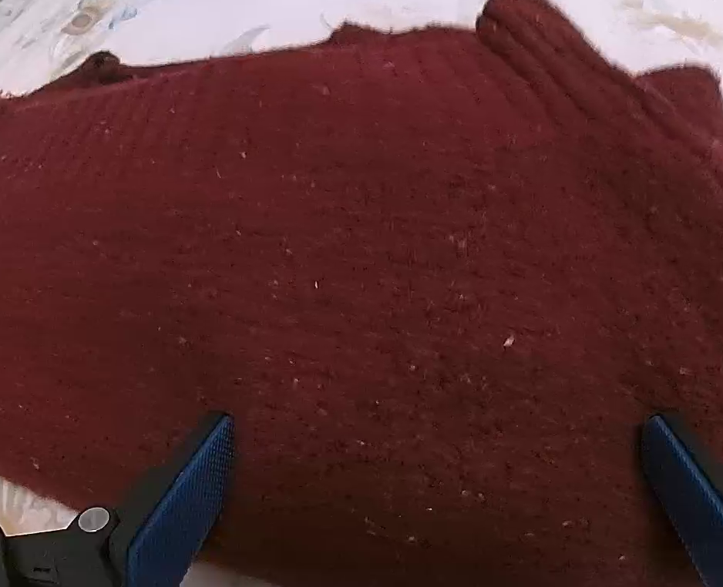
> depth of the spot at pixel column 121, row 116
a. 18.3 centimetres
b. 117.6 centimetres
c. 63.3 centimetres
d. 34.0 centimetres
a
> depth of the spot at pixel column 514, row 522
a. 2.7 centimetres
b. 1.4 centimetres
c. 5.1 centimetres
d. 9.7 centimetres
d
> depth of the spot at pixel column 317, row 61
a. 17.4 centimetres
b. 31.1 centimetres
a
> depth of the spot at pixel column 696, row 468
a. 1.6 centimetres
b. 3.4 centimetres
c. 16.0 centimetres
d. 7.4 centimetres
d
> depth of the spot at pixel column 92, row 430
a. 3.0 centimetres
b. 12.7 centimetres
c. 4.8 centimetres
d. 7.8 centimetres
b
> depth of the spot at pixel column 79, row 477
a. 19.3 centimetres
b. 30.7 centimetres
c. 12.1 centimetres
c
